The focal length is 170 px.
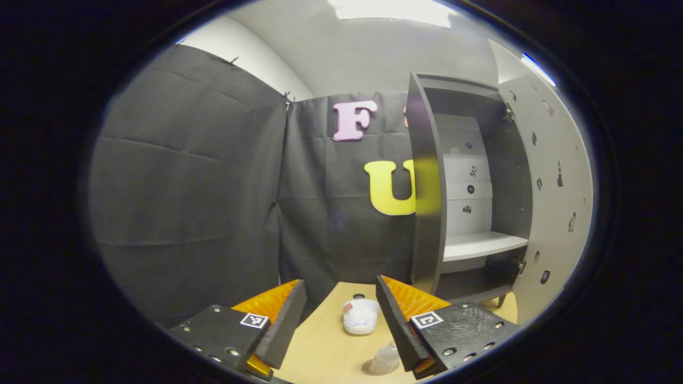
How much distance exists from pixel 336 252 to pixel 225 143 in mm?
869

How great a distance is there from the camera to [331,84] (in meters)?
2.201

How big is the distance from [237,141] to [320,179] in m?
0.524

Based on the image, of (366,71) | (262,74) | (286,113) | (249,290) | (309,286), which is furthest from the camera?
(366,71)

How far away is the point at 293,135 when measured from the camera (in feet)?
3.413

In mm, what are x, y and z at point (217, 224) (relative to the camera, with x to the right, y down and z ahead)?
(-538, 148, 588)

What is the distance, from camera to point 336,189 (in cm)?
92.2

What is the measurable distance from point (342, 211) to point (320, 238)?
0.698ft

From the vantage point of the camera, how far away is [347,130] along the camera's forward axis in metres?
0.969

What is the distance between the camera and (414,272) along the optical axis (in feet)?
1.918

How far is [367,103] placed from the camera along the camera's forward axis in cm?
97.0

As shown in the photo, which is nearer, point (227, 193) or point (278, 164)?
point (227, 193)

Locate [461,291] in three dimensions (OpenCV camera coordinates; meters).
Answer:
(0.426, 0.392, 0.398)

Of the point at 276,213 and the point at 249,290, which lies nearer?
the point at 249,290

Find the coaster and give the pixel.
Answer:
[369,369]

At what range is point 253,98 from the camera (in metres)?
0.797

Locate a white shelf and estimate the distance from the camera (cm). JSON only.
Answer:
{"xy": [480, 244], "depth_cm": 39.9}

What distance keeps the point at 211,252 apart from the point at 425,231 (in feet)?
2.738

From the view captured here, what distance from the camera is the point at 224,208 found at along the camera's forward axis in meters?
0.637
